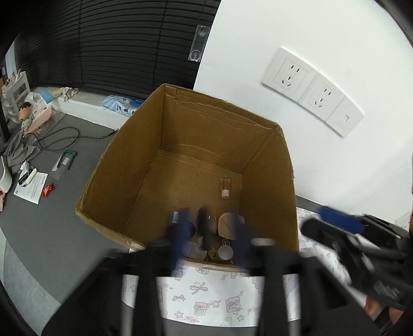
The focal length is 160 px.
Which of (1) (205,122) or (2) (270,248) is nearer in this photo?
(2) (270,248)

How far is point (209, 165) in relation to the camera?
0.387 metres

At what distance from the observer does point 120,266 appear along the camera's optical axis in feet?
0.199

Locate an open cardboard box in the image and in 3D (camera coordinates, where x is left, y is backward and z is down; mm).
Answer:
[180,144], at (59, -355, -66)

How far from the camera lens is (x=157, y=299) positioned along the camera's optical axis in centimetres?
4.5

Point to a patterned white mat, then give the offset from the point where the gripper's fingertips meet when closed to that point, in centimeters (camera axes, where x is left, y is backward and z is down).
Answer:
(206, 292), offset (0.0, -13.6, 21.5)

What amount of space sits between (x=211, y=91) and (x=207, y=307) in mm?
445

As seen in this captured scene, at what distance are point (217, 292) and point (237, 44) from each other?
0.480 meters

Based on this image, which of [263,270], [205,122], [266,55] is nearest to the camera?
[263,270]

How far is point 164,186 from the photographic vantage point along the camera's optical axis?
1.051ft

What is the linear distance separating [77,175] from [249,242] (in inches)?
16.50

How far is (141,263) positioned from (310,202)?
548 millimetres

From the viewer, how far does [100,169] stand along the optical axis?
0.482 ft

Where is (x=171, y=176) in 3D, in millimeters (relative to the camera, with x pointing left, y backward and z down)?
(75, -340, 5)

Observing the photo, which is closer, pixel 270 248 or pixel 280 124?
pixel 270 248

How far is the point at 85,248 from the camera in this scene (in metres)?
0.238

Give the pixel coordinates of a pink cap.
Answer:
[225,194]

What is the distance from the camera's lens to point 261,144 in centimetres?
32.0

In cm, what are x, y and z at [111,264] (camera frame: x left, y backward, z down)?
(4.9, -6.1, 4.6)

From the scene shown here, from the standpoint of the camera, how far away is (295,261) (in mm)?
63
